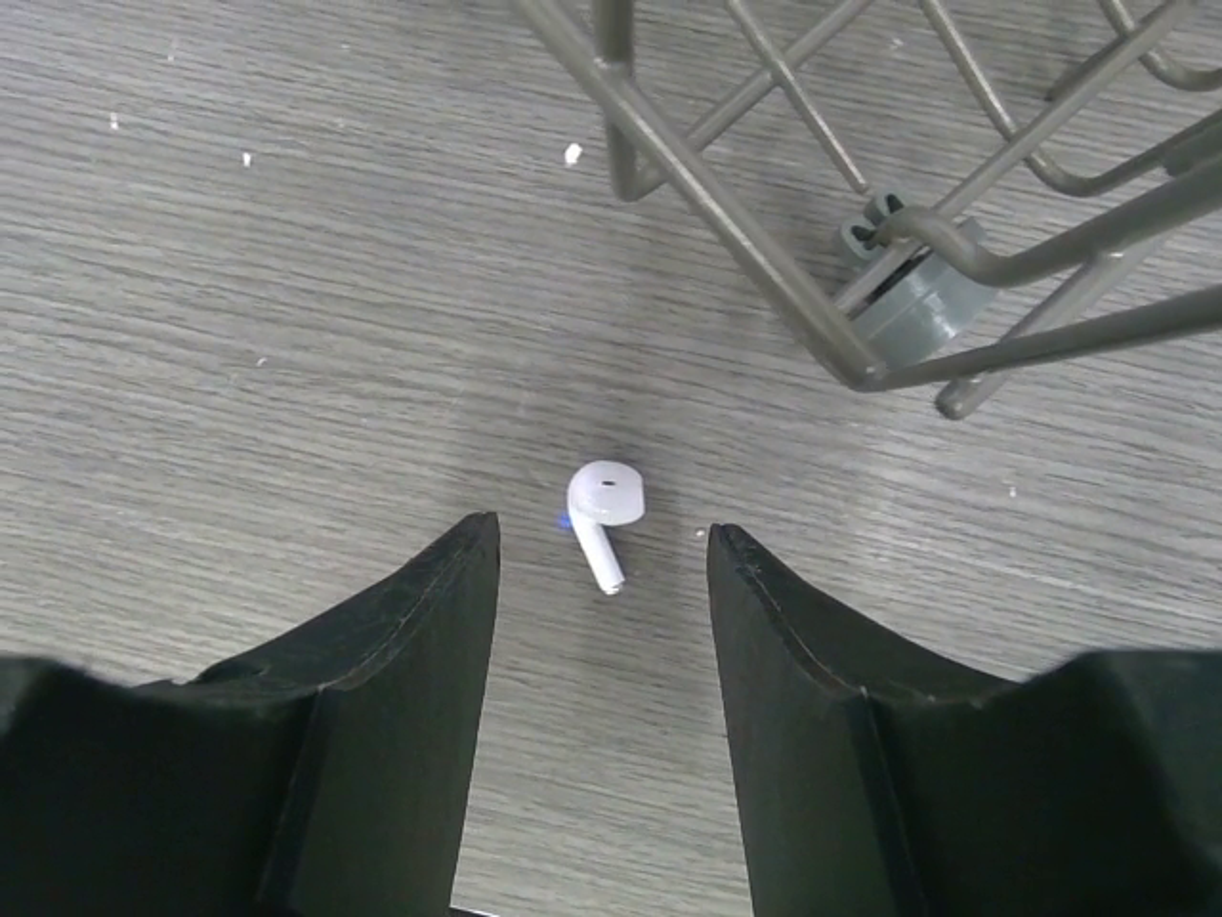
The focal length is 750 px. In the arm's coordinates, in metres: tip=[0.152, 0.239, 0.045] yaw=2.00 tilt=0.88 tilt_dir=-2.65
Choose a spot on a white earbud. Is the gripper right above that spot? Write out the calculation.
White earbud: at (608, 488)
Going straight down, the gripper lands at: (609, 534)
Error right in the image ≈ 0.001 m
Error up in the image ≈ 0.011 m
Image right, in the arm's axes = (cos(yaw), sin(yaw)) = (cos(2.00), sin(2.00)) = (-0.416, 0.909)
Image up, in the arm's axes = (-sin(yaw), cos(yaw)) = (-0.909, -0.416)
Move = error right × image right + error up × image up = 0.001 × (-0.416, 0.909) + 0.011 × (-0.909, -0.416) = (-0.010, -0.004) m
Target = tip + move = (0.152, 0.239) + (-0.010, -0.004) = (0.142, 0.235) m
Length of the move = √((-0.010)² + (-0.004)²) = 0.011 m
Lined up (within 0.02 m)? 0.011 < 0.02, so yes
